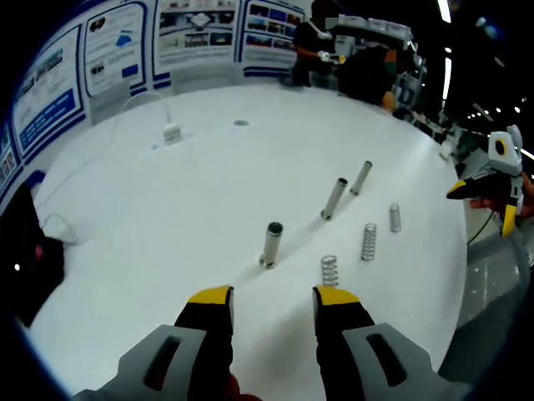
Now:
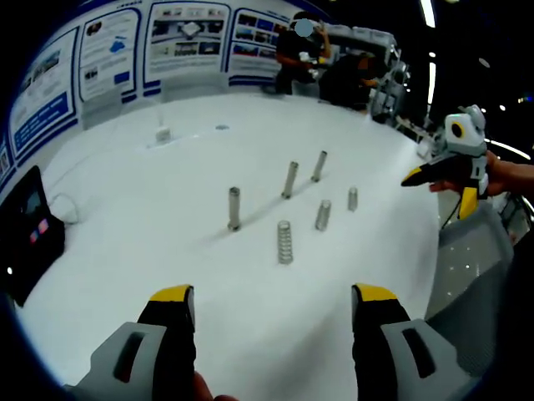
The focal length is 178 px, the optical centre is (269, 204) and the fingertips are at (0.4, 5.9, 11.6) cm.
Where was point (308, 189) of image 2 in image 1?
[348, 206]
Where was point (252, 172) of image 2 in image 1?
[282, 183]
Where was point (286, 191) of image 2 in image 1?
[327, 211]
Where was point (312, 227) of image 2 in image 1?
[358, 257]
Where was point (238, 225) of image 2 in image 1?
[273, 261]
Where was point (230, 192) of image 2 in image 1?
[269, 230]
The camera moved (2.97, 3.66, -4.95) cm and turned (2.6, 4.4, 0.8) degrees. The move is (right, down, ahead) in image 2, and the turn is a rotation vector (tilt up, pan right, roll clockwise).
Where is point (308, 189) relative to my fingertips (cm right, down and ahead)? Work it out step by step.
Same point in image 1: (348, 206)
Lens distortion: too large to triangulate
Estimated depth ≈ 29.2 cm
Right of the camera = (x − centre x) × depth ÷ focal length = (308 − 269) × 29.2 ÷ 178 = 6.4 cm
Down from the camera = (y − centre y) × depth ÷ focal length = (189 − 204) × 29.2 ÷ 178 = -2.5 cm
Offset = (right, down, depth) − fingertips = (6.4, -2.5, 29.2) − (0.4, 5.9, 11.6) = (6.0, -8.4, 17.6) cm
Between the fingers? no
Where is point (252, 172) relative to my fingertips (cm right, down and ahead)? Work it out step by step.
Same point in image 1: (282, 183)
Lens distortion: small
Without the rotation = (282, 183) rotated by (-2.6, -4.4, -0.8) degrees = (268, 191)
Disparity in y = 191 − 172 = 19 px
Pixels from centre = 191 − 204 = -13 px
Depth = (focal length × move down − pixels from centre × move ahead) ÷ disparity = (178 × 3.66 − (-13) × (-4.95)) ÷ 19 = (651.48 − 64.35) ÷ 19 = 587.13 ÷ 19 = 30.9 cm
Right of the camera ≈ -3.1 cm
Down from the camera ≈ -5.7 cm
Offset = (right, down, depth) − fingertips = (-3.1, -5.7, 30.9) − (0.4, 5.9, 11.6) = (-3.5, -11.6, 19.3) cm
Between the fingers? no
